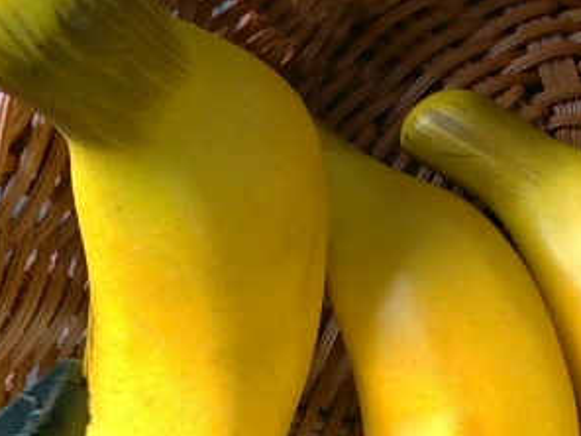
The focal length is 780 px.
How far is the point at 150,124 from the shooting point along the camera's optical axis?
0.10 metres

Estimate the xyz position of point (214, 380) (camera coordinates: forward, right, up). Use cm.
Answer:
(11.3, -1.1, -2.3)

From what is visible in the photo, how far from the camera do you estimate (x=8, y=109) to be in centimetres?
11.9

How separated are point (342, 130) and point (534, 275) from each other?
5.1cm

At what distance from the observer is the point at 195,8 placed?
0.446 feet

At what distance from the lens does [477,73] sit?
163 millimetres

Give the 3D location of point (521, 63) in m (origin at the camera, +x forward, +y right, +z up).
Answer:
(0.163, 0.049, 0.032)

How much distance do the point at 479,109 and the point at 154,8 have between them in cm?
7.2

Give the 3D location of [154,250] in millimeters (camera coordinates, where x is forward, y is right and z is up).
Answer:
(106, -18, -4)

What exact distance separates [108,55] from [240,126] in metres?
0.02

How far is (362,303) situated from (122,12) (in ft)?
0.22

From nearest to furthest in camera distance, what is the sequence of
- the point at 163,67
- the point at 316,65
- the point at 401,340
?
1. the point at 163,67
2. the point at 401,340
3. the point at 316,65

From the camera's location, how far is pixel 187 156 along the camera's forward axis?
0.336ft

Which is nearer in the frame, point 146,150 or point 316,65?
point 146,150

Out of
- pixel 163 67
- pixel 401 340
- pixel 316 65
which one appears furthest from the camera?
pixel 316 65

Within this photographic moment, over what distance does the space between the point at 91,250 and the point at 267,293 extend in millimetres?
26

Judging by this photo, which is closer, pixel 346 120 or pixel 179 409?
pixel 179 409

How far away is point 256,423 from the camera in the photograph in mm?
118

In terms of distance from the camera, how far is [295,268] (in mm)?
116

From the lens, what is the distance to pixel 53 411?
0.284ft

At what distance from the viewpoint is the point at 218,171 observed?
10.5cm

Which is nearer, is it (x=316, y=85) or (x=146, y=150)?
(x=146, y=150)

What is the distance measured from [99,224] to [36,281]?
1.57 inches
